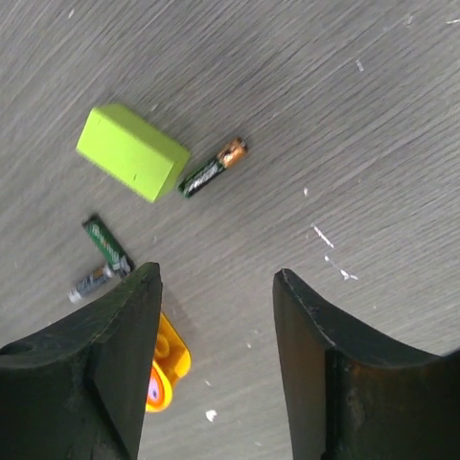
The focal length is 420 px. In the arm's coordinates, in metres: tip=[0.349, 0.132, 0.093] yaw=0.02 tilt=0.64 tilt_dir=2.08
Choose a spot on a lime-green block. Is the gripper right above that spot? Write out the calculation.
Lime-green block: pixel (122, 143)
Going straight down, the gripper lands at: (269, 216)
Gap right in the picture: about -0.069 m
Gap up in the picture: about 0.039 m
Picture right, in the arm's axes = (cos(yaw), sin(yaw)) = (cos(0.02), sin(0.02)) = (1.000, 0.020)
Picture up, in the arm's axes = (-sin(yaw), cos(yaw)) = (-0.020, 1.000)
Move = gap right * picture right + gap up * picture up = -0.069 * (1.000, 0.020) + 0.039 * (-0.020, 1.000) = (-0.070, 0.038) m
Target = tip + move = (0.349, 0.132) + (-0.070, 0.038) = (0.279, 0.170) m
Distance to move = sqrt((-0.070)^2 + 0.038^2) = 0.080 m
Lined up (within 0.02 m)? 0.080 >= 0.02, so no
